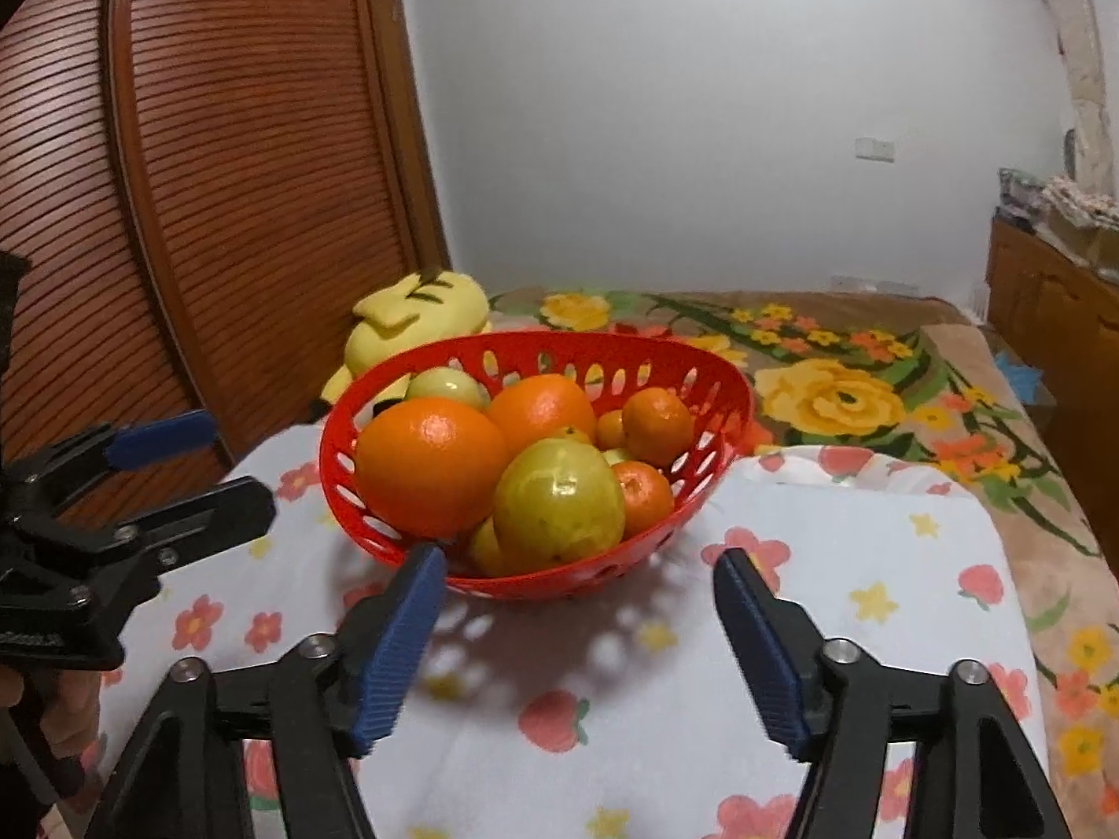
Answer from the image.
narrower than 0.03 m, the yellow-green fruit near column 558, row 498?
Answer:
No
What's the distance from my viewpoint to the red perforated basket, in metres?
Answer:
0.35 m
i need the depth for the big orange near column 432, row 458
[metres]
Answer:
0.23 m
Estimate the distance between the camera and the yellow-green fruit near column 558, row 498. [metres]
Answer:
0.19 m
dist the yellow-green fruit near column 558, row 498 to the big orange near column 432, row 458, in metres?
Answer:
0.08 m
